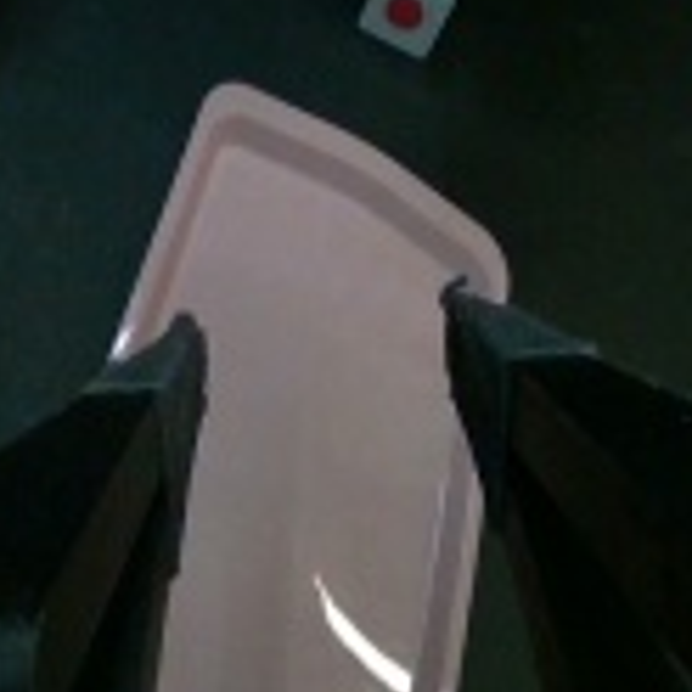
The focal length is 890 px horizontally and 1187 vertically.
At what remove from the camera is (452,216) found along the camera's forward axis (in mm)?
389

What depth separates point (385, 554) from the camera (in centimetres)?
33.9

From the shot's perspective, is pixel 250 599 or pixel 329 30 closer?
pixel 250 599

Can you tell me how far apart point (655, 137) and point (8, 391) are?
33.6 cm

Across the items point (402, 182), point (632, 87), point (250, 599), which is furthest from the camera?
point (632, 87)

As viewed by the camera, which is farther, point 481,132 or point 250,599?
point 481,132

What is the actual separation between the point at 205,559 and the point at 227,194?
0.369ft

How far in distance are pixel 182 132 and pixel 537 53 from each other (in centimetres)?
19.5

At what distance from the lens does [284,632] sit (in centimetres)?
31.6

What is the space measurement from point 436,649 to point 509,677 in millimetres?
34

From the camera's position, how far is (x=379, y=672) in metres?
0.325

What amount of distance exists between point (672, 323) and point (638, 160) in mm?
69

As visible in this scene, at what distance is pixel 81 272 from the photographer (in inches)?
12.95

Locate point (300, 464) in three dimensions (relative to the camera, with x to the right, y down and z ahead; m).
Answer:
(-0.017, 0.033, 0.336)

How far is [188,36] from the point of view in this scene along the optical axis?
1.239 feet

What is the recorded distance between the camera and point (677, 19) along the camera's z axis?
0.502 m

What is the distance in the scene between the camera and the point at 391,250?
380mm

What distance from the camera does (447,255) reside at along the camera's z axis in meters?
0.387

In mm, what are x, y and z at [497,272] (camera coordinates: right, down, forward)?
(66, -24, 389)

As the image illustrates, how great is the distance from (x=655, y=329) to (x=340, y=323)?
161 mm

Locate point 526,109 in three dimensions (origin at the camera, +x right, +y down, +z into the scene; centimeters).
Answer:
(8.9, -8.8, 43.8)

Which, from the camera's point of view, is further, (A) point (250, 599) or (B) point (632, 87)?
(B) point (632, 87)

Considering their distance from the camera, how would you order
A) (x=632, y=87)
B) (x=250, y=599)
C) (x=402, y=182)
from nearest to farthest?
(x=250, y=599), (x=402, y=182), (x=632, y=87)
